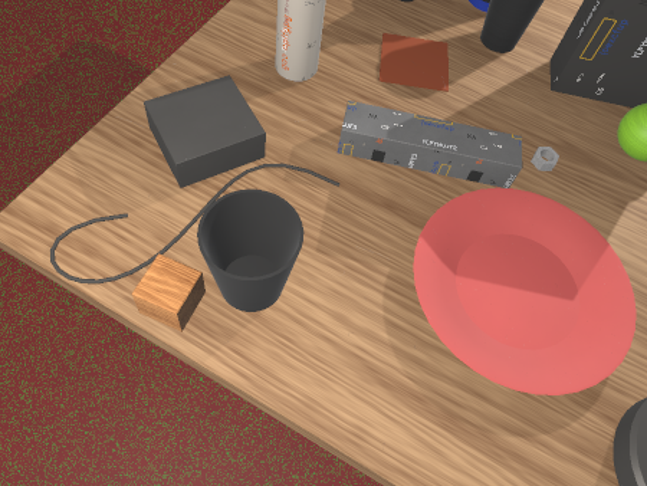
Question: What is the depth value of the can at (299, 20)? Roughly is fine. Tell me briefly.
Answer: Looking through the camera, the can at (299, 20) is about 63 cm away.

Question: What's the camera depth reading for the tile at (414, 62)? Roughly is fine. Tell me briefly.
Answer: The tile at (414, 62) is at a depth of 75 cm.

Question: Guess how far the cup at (250, 246) is from the lens. Roughly is fine. Tell me briefly.
Answer: The z-distance from the camera to the cup at (250, 246) is 57 cm.

Question: the plate at (525, 291) further than 93 cm from cam
Answer: no

Question: 100 cm — is point (512, 153) closer than that to the camera?
Answer: yes

